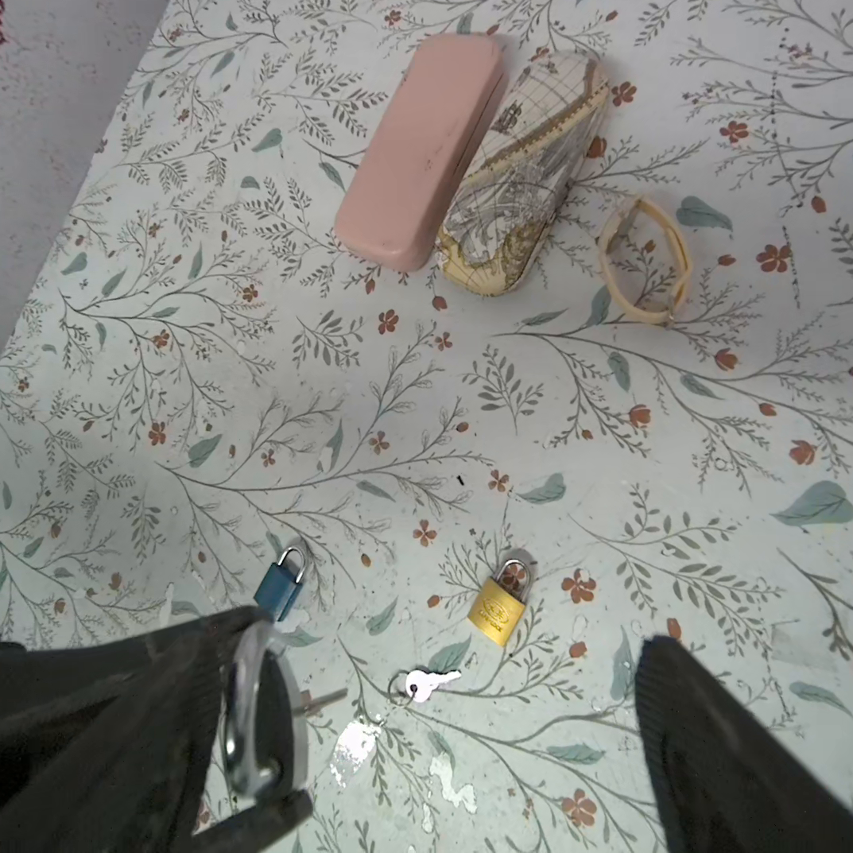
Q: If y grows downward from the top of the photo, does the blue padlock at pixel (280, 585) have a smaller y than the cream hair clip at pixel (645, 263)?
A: no
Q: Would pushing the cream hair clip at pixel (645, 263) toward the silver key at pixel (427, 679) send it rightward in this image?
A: no
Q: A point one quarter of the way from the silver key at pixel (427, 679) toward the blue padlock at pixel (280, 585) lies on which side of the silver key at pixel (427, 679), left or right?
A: left
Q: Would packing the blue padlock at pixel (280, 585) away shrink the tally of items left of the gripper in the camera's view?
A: yes
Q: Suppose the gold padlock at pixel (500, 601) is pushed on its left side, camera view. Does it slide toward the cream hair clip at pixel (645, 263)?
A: yes
